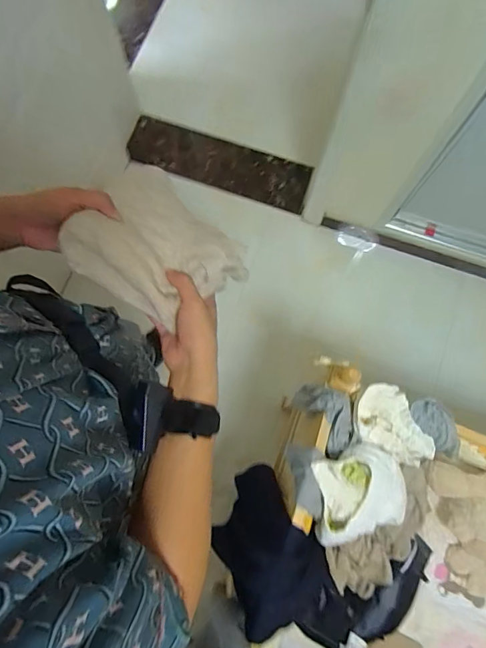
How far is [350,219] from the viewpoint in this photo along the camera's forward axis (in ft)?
5.345

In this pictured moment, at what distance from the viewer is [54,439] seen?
0.301 m

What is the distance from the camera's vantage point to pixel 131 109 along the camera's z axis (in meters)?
1.507

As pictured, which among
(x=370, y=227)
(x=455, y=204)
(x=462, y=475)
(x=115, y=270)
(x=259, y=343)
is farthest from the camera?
(x=259, y=343)

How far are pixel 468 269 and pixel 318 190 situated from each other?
632 mm

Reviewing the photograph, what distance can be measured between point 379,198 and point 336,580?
48.00 inches

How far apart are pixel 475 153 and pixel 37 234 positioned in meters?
1.254

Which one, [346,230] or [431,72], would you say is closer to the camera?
[431,72]

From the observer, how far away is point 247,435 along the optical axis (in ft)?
5.887

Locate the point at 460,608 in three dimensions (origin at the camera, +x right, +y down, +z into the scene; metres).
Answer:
(0.479, 0.624, 0.935)

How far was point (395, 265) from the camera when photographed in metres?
1.686

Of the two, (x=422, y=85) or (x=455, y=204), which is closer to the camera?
(x=422, y=85)

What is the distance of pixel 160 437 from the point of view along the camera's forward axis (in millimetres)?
451

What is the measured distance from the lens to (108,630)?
26.3cm

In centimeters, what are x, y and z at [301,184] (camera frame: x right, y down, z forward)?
(23.5, -56.3, 171.3)

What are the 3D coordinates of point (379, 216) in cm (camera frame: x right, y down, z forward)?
(50.4, -39.8, 156.9)

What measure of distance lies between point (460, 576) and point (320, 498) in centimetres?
46.2

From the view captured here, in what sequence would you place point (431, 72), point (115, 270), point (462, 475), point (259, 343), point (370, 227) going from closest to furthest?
point (115, 270), point (462, 475), point (431, 72), point (370, 227), point (259, 343)

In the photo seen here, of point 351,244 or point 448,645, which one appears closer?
point 448,645

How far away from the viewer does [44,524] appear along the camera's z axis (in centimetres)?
25.3

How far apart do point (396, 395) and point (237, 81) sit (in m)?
1.625

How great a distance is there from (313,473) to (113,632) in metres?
0.536

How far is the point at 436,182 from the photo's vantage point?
1.376 m
